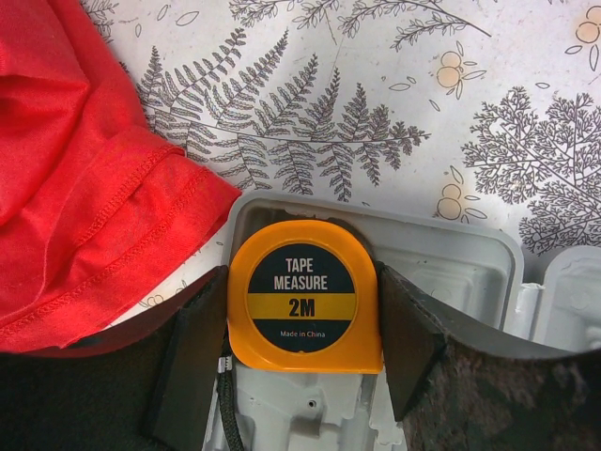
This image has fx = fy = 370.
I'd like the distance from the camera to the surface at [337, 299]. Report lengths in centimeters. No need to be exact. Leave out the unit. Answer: 13
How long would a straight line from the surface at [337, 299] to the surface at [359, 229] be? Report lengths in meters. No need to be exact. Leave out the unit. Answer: 0.03
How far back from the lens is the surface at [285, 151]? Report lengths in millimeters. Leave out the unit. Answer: 176
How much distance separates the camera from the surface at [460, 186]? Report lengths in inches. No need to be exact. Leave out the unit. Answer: 7
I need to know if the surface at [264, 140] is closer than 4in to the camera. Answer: No.
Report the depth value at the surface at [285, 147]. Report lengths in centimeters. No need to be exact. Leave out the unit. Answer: 18
